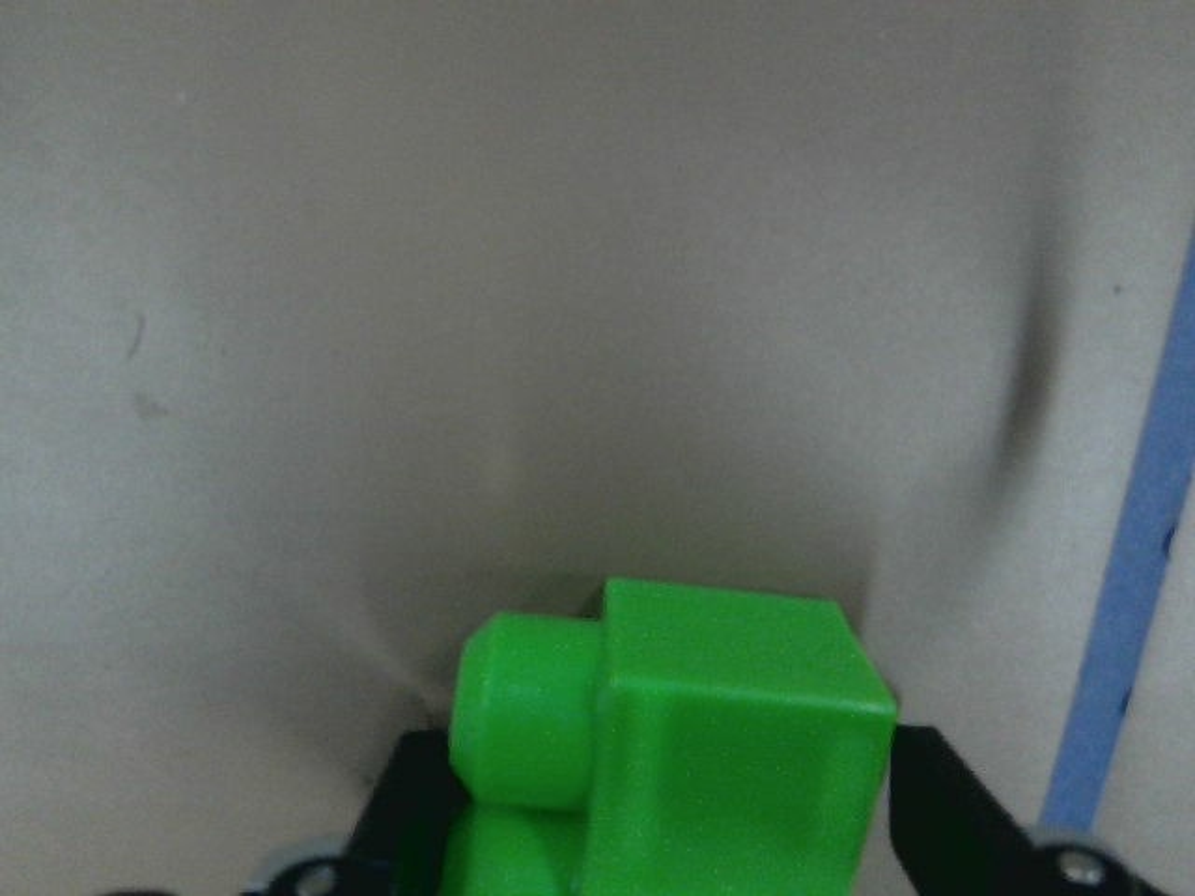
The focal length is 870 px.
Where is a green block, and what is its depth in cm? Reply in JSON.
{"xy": [706, 728], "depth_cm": 11.1}
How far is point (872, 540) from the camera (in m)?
0.144
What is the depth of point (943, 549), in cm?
14.4
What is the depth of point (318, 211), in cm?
12.6
